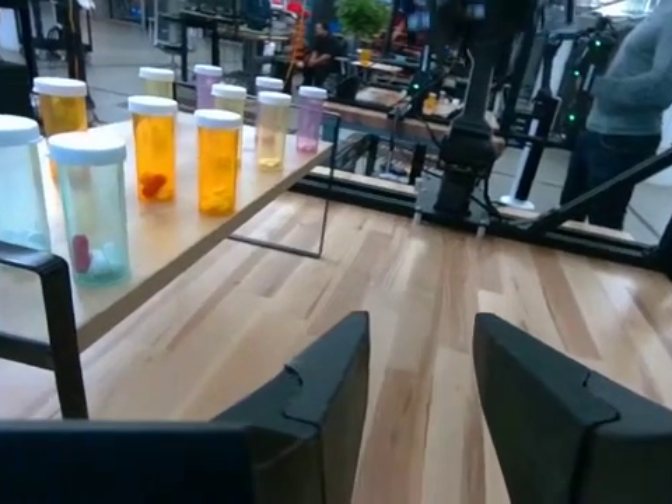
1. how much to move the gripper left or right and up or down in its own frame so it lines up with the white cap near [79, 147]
Left by 0.124 m / up by 0.036 m.
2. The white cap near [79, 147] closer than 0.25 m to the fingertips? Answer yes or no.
Yes.
